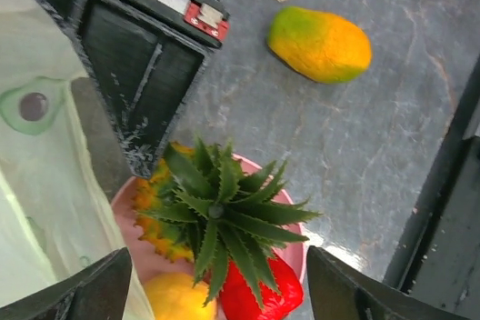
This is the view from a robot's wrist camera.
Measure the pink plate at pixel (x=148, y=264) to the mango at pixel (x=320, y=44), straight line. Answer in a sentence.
The segment joining the pink plate at pixel (x=148, y=264) and the mango at pixel (x=320, y=44) has a length of 275 mm.
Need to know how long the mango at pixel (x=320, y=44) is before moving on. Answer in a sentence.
End to end, the mango at pixel (x=320, y=44) spans about 110 mm.
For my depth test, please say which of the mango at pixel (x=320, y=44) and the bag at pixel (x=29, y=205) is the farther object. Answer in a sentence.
From the camera's viewpoint, the farther of the mango at pixel (x=320, y=44) and the bag at pixel (x=29, y=205) is the mango.
